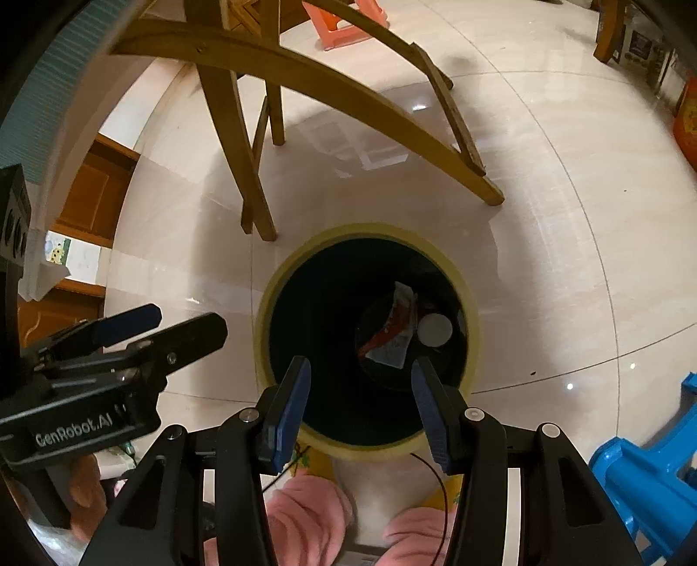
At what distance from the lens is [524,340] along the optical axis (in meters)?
0.390

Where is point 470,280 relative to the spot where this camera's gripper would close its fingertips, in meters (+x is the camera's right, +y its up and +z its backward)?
(0.195, 0.065, -0.314)

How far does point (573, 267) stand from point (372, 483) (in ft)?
1.807

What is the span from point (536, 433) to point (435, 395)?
0.132 ft

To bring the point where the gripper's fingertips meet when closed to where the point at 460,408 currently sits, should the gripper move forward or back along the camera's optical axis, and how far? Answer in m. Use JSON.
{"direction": "back", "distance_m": 0.048}

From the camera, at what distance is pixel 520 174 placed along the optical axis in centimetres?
42.2

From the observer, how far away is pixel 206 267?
703mm

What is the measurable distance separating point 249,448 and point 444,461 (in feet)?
0.189

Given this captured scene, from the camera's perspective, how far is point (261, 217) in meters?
0.477

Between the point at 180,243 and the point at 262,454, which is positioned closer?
the point at 262,454

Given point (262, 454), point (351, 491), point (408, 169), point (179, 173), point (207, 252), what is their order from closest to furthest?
point (262, 454) → point (351, 491) → point (408, 169) → point (207, 252) → point (179, 173)

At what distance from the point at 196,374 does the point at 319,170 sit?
653 millimetres

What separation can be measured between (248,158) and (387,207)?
0.301 meters

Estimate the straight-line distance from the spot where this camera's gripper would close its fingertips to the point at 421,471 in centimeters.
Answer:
40.6

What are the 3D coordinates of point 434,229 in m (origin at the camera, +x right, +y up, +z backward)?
(0.142, 0.126, -0.480)

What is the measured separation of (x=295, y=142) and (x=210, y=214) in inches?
14.05

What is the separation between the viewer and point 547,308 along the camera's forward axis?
1.248 ft

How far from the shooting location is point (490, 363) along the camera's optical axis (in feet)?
1.336

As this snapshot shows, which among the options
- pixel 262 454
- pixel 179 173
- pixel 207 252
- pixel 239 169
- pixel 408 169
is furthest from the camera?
pixel 179 173

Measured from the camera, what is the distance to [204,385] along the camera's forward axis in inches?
25.15

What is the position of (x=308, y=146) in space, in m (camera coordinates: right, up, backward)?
(-0.133, 0.396, -0.624)

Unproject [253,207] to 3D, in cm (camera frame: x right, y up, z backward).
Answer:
(-19.1, 16.2, -44.3)

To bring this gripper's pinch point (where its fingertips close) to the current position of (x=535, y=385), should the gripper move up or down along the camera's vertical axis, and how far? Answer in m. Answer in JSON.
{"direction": "down", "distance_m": 0.118}

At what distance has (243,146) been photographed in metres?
0.279

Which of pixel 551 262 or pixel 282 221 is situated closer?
pixel 551 262

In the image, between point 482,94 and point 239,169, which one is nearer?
point 239,169

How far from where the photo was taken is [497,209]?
43.7cm
